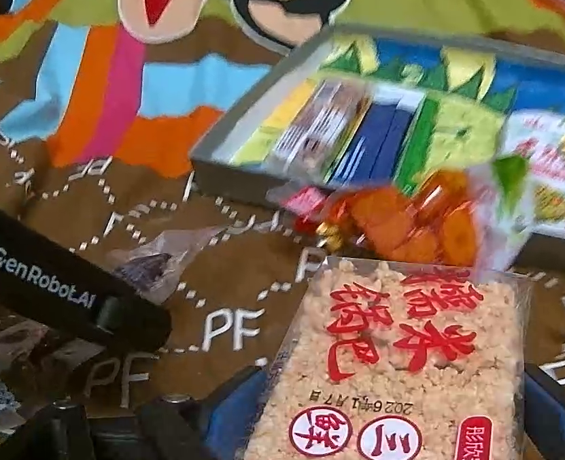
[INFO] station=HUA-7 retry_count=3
1. Estimate depth: the square rice cracker pack at pixel (386, 395).
4.6 inches from the camera.
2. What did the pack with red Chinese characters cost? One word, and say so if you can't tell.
Unknown
3. Find the distance between the square rice cracker pack at pixel (386, 395) and the surface at (151, 5).
My estimate is 20.4 inches.
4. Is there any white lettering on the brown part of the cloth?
Yes, there is.
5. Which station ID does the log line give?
The log line gives the station as HUA-7.
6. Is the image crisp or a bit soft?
It's a bit soft, with fine detail smeared.
